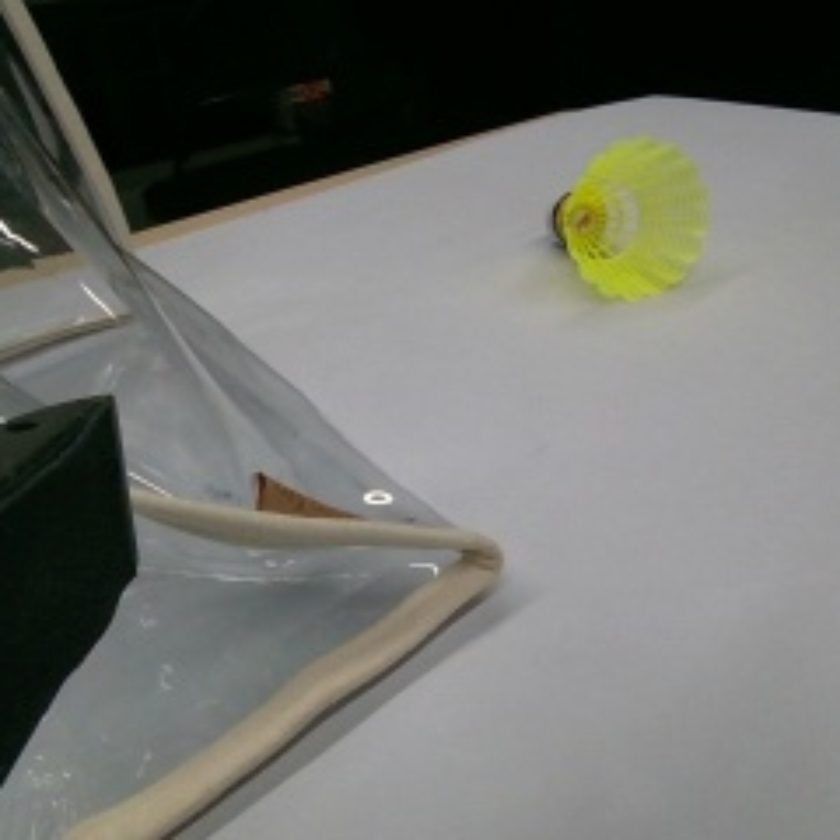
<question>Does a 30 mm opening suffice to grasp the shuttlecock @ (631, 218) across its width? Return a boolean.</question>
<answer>false</answer>
